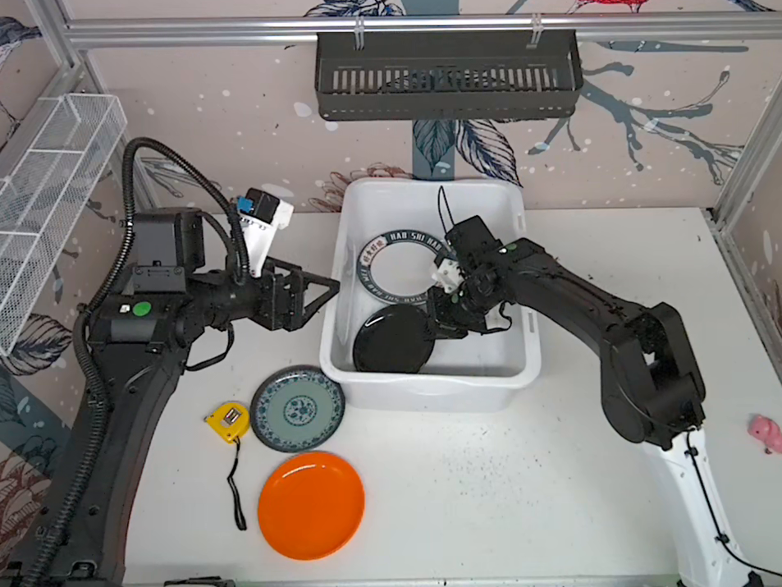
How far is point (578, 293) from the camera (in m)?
0.691
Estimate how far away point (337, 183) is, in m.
1.222
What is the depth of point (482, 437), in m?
0.930
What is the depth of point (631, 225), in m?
1.226
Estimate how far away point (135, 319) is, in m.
0.520
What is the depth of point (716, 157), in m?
1.177
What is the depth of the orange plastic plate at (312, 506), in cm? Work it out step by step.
True size ≈ 15.8 cm
Edge pixels: (256, 506), (367, 506)
Size in the image = 367 − 256 = 111 px
Focal length ≈ 600 px
Distance = focal length × true size ÷ size in the image = 600 × 15.8 ÷ 111 = 85.4 cm
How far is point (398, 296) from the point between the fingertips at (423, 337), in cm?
10.2
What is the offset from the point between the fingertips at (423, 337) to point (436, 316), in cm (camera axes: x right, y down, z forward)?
1.9, -4.3, -10.3
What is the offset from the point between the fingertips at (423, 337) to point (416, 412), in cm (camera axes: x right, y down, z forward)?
-1.2, 11.3, -5.5
